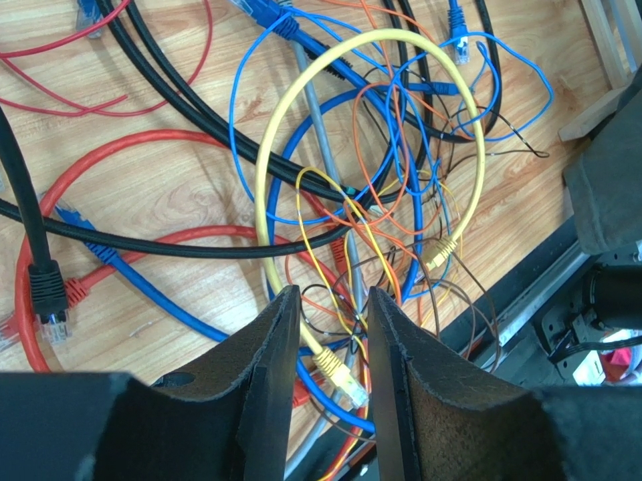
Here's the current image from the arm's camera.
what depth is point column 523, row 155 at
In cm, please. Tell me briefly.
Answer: 40.4 cm, roughly.
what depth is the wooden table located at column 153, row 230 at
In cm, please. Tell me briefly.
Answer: 23.8 cm, roughly.
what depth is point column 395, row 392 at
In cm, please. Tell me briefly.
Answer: 7.5 cm, roughly.
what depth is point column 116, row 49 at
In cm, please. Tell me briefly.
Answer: 23.6 cm, roughly.
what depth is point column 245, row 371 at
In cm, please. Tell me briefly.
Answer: 7.7 cm, roughly.
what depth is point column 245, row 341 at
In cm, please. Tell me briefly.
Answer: 9.5 cm, roughly.
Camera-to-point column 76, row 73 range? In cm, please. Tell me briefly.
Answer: It's about 22.6 cm away.
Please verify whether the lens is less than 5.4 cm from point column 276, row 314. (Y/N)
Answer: N.
